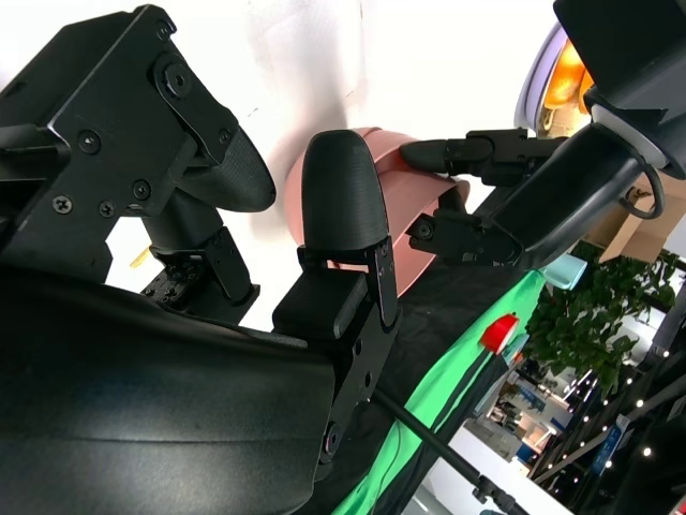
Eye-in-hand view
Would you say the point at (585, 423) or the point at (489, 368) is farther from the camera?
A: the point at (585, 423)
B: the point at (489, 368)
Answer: A
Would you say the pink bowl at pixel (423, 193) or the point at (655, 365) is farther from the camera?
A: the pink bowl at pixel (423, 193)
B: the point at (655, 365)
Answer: B
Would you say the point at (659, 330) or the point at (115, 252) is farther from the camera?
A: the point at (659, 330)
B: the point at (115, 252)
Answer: A
